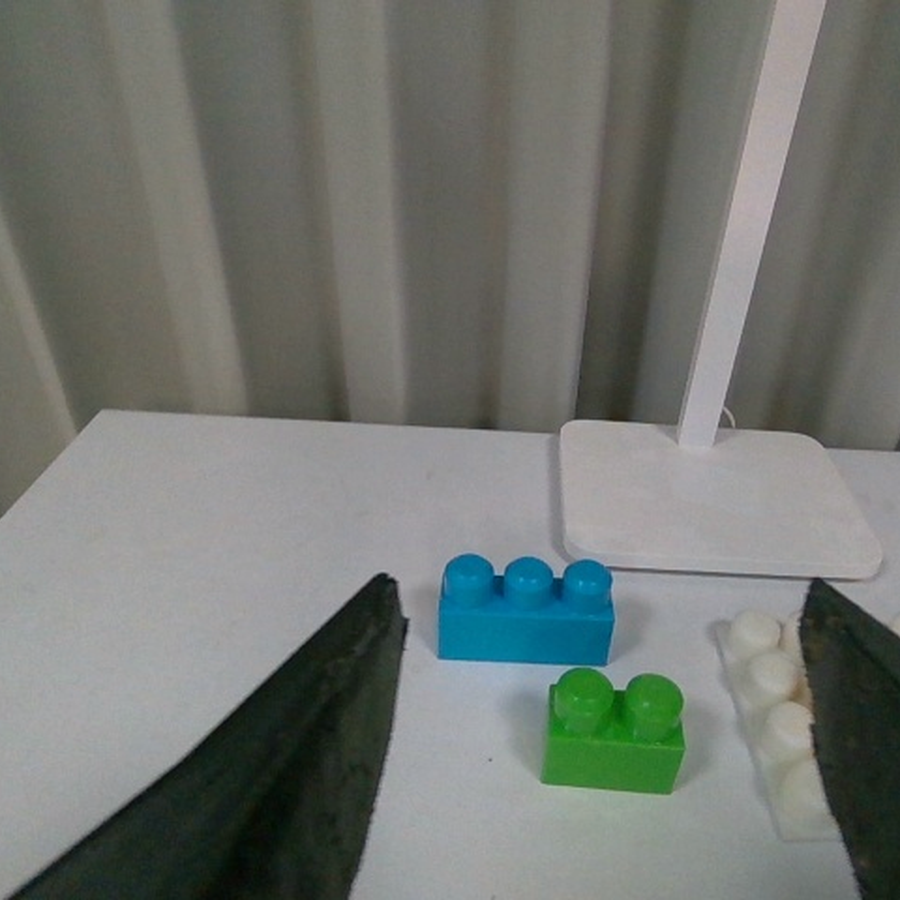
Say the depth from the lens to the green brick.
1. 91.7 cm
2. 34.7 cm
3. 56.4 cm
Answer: 2
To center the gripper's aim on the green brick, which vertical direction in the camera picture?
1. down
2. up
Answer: 1
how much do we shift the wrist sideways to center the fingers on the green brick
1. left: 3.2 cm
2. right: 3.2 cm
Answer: 2
